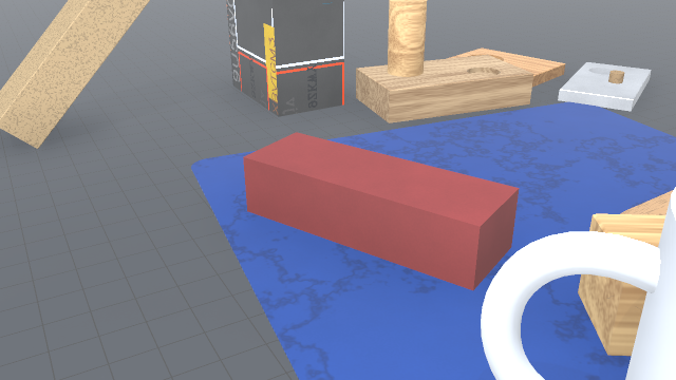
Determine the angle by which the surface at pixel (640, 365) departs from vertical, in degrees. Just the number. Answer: 0
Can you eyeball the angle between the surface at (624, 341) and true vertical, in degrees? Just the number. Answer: 0
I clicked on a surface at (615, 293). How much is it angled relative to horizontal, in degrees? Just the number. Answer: 90
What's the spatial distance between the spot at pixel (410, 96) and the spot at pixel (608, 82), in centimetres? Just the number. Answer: 17
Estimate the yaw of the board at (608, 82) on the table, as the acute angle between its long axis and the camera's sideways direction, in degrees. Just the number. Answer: 59
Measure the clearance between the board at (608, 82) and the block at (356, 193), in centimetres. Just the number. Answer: 22
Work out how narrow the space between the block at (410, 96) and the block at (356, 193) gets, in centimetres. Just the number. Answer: 11
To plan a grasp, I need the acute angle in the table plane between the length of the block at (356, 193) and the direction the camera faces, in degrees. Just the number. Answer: 55
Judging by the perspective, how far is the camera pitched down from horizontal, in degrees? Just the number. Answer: 26
